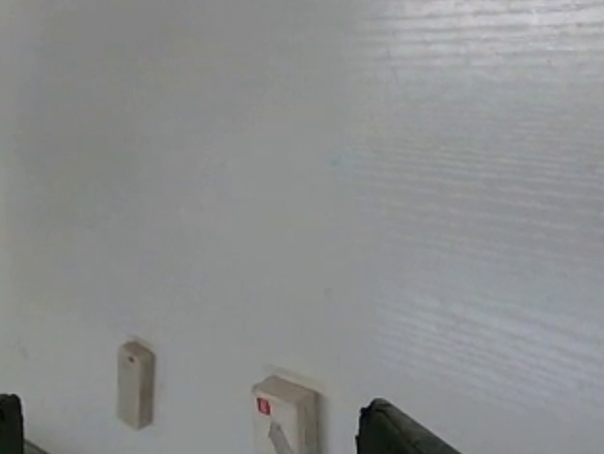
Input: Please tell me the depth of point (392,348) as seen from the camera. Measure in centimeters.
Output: About 32.8 cm.
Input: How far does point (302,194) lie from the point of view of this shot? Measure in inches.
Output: Its depth is about 13.4 in.
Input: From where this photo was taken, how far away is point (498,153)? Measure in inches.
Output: Maybe 11.0 in.
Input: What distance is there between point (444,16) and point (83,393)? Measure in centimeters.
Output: Somewhere around 35.5 cm.
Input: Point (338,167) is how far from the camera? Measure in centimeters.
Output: 32.5 cm or so.
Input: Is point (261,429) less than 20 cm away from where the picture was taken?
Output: No.
